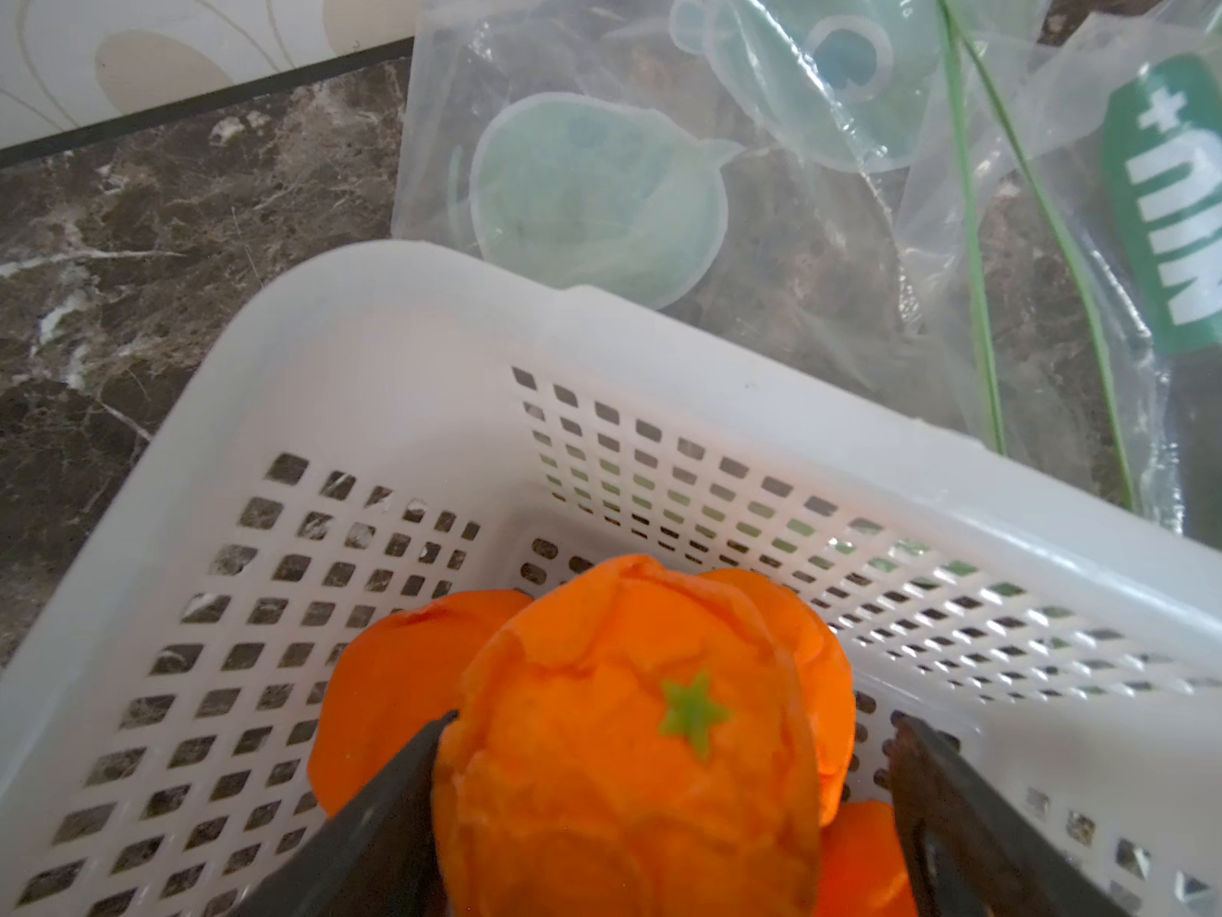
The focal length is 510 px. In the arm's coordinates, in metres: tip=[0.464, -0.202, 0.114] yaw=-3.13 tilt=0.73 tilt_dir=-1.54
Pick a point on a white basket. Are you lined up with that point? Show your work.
White basket: at (432, 425)
Going straight down, the gripper lands at: (677, 674)
Gap right in the image ≈ -0.061 m
Gap up in the image ≈ 0.064 m
Image right, in the arm's axes = (cos(yaw), sin(yaw)) = (cos(-3.13), sin(-3.13)) = (-1.000, -0.012)
Image up, in the arm's axes = (-sin(yaw), cos(yaw)) = (0.012, -1.000)
Move = gap right * image right + gap up * image up = -0.061 * (-1.000, -0.012) + 0.064 * (0.012, -1.000) = (0.062, -0.063) m
New position = tip + move = (0.464, -0.202) + (0.062, -0.063) = (0.526, -0.265) m
Length of the move = sqrt(0.062^2 + (-0.063)^2) = 0.088 m
Lined up (within 0.02 m)? 0.088 >= 0.02, so no
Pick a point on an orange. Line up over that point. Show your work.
Orange: at (397, 673)
Going straight down, the gripper lands at: (677, 674)
Gap right in the image ≈ -0.068 m
Gap up in the image ≈ 0.008 m
Image right, in the arm's axes = (cos(yaw), sin(yaw)) = (cos(-3.13), sin(-3.13)) = (-1.000, -0.012)
Image up, in the arm's axes = (-sin(yaw), cos(yaw)) = (0.012, -1.000)
Move = gap right * image right + gap up * image up = -0.068 * (-1.000, -0.012) + 0.008 * (0.012, -1.000) = (0.068, -0.007) m
New position = tip + move = (0.464, -0.202) + (0.068, -0.007) = (0.532, -0.209) m
Length of the move = sqrt(0.068^2 + (-0.007)^2) = 0.068 m
Lined up before the move (within 0.02 m)? 0.068 >= 0.02, so no
